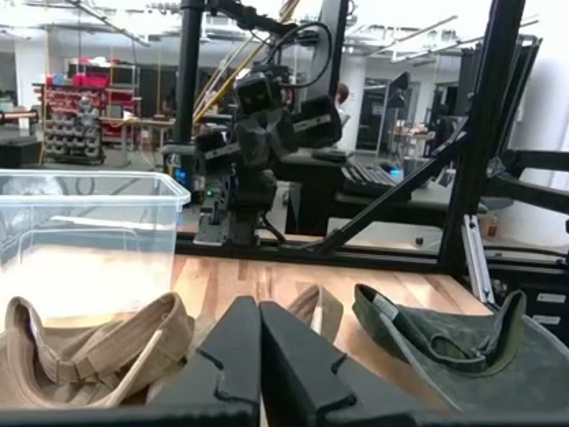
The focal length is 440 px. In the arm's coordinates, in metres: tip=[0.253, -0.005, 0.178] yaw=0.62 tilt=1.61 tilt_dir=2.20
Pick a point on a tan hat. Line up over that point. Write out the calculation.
Tan hat: pixel (47, 367)
Going straight down, the gripper lands: below the image
Gap right in the image ≈ -0.149 m
Gap up in the image ≈ 0.220 m
Image right, in the arm's axes = (cos(yaw), sin(yaw)) = (cos(0.62), sin(0.62)) = (0.814, 0.581)
Image up, in the arm's axes = (-sin(yaw), cos(yaw)) = (-0.581, 0.814)
Move = gap right × image right + gap up × image up = -0.149 × (0.814, 0.581) + 0.220 × (-0.581, 0.814) = (-0.249, 0.093) m
New position = tip + move = (0.253, -0.005) + (-0.249, 0.093) = (0.004, 0.088) m
Length of the move = √((-0.249)² + 0.093²) = 0.266 m
Lined up before the move (within 0.02 m)? 0.266 ≥ 0.02, so no
